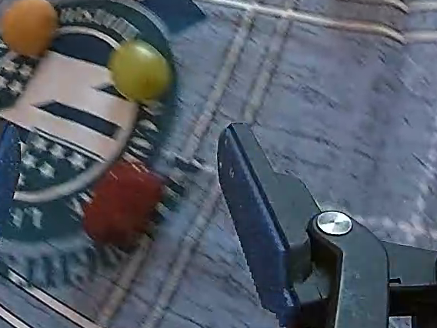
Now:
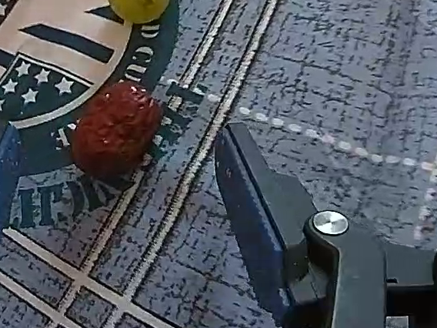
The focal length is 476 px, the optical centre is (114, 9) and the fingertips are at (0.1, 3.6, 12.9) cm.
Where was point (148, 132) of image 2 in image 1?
[152, 200]
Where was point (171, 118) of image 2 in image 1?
[172, 189]
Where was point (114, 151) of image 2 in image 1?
[123, 217]
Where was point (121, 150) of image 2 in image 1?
[129, 216]
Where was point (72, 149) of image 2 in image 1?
[86, 218]
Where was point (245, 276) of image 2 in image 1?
[238, 326]
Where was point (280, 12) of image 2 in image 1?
[273, 84]
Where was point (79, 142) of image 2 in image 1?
[92, 210]
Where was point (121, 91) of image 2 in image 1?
[128, 165]
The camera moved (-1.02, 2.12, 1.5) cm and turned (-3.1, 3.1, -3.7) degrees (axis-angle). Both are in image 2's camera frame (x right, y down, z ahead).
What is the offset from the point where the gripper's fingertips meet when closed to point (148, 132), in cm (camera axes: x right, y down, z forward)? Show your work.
Same point in image 1: (152, 200)
Lens distortion: too large to triangulate
Depth by eye ≈ 14.0 cm
Right of the camera = (x - centre x) × depth / focal length = (148 - 114) × 14.0 / 476 = 1.0 cm
Down from the camera = (y - centre y) × depth / focal length = (132 - 9) × 14.0 / 476 = 3.6 cm
From the fingertips = (right, down, depth) - fingertips = (1.0, 3.6, 14.0) - (0.1, 3.6, 12.9) = (0.9, 0.0, 1.1) cm
Would closing now pinch that exact spot? maybe
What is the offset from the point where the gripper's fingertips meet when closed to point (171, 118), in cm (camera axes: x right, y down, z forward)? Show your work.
Same point in image 1: (172, 189)
Lens distortion: too large to triangulate
Depth by eye ≈ 15.1 cm
Right of the camera = (x - centre x) × depth / focal length = (171 - 114) × 15.1 / 476 = 1.8 cm
Down from the camera = (y - centre y) × depth / focal length = (118 - 9) × 15.1 / 476 = 3.5 cm
From the fingertips = (right, down, depth) - fingertips = (1.8, 3.5, 15.1) - (0.1, 3.6, 12.9) = (1.7, -0.1, 2.2) cm
Would closing now pinch that exact spot? no
